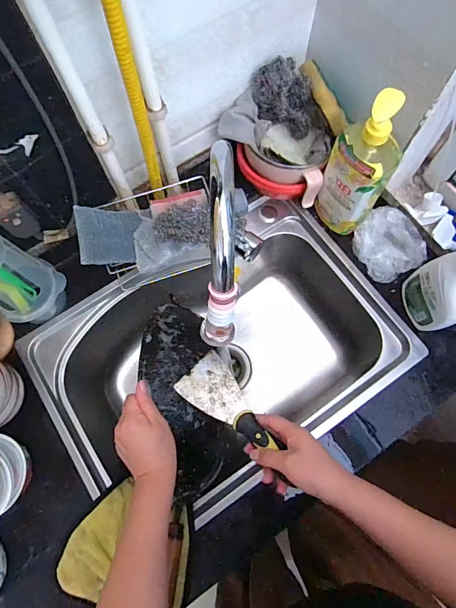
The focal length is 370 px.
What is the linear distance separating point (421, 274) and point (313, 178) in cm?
23.6

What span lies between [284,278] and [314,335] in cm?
14.1

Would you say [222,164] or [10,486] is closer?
[222,164]

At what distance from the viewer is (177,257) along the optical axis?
1.662 feet

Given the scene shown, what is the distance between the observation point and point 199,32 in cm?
49.2

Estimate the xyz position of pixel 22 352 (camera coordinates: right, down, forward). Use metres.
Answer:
(-0.352, 0.083, 0.632)

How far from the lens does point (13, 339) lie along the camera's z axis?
651mm

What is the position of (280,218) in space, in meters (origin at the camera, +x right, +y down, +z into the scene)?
(0.102, -0.165, 0.708)

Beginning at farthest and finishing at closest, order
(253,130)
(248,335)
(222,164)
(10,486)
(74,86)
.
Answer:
1. (248,335)
2. (253,130)
3. (10,486)
4. (74,86)
5. (222,164)

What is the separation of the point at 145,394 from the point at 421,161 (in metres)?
0.64

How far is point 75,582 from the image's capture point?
52.7cm

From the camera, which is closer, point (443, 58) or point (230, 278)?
point (230, 278)

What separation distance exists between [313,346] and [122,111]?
1.883 feet

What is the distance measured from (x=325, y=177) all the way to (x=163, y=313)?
35.2 cm

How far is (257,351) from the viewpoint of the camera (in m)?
0.84

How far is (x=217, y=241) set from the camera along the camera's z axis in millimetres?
346

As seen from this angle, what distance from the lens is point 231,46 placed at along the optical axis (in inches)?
21.37

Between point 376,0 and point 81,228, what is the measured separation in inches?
19.59

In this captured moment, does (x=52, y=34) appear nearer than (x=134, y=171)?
Yes

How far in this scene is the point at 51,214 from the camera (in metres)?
0.59

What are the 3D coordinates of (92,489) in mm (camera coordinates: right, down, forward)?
(-209, 285, 566)

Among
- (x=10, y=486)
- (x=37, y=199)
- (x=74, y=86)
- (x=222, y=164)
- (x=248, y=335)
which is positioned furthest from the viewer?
(x=248, y=335)

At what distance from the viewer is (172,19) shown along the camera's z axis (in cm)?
45.8
